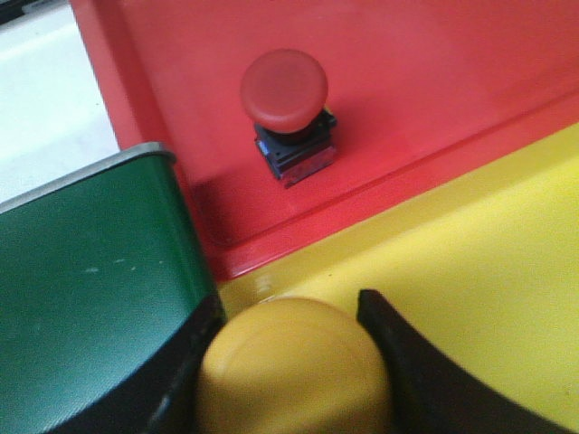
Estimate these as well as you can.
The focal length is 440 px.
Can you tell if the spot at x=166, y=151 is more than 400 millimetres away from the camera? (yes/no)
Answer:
no
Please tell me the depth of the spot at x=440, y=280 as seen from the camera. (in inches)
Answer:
Around 9.4 inches.
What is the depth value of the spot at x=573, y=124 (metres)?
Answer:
The camera is 0.228 metres from the spot at x=573, y=124.
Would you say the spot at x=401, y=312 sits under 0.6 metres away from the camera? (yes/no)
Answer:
yes
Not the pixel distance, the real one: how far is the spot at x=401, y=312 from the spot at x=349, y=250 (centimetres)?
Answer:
4.2 centimetres
